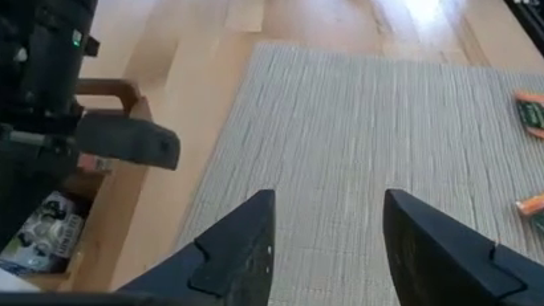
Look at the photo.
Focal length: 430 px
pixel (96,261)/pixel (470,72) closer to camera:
Pixel (96,261).
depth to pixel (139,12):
54 centimetres.
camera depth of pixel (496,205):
34 centimetres.
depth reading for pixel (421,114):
41 centimetres.
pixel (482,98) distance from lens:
43 centimetres.
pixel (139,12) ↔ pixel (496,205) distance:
46 centimetres.
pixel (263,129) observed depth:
40 centimetres.
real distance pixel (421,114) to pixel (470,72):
10 centimetres.
